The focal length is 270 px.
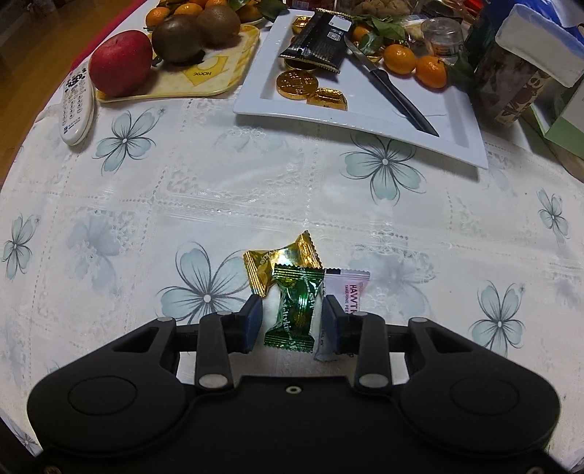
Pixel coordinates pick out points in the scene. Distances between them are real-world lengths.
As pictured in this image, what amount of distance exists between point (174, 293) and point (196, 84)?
0.717 ft

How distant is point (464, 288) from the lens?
198mm

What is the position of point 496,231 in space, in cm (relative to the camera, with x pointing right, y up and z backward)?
(20.1, 0.7, -21.6)

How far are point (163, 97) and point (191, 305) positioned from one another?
8.53 inches

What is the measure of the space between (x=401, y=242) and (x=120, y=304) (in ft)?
0.76

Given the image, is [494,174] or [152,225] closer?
[152,225]

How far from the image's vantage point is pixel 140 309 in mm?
180

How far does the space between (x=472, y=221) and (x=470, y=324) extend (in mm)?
96

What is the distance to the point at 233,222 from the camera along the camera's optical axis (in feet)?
0.67

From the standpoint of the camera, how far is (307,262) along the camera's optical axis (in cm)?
18.2

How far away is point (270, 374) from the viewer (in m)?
0.17

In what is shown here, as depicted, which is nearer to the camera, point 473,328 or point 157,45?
point 473,328

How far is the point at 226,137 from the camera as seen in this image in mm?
227

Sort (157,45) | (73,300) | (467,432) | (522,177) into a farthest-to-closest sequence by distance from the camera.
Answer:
(522,177), (157,45), (73,300), (467,432)

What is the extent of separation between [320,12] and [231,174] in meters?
0.27

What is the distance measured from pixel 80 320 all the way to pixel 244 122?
23.2cm

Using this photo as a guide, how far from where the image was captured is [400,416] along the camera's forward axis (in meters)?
0.05

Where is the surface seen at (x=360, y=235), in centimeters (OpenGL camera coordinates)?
(5.1, 0.2, -20.6)

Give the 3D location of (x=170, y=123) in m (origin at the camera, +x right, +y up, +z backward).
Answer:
(-0.122, 0.113, -0.230)

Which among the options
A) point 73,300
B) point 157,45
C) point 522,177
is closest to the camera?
point 73,300

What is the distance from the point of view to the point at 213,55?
0.27m

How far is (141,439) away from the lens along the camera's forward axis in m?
0.04

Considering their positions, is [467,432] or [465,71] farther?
[465,71]
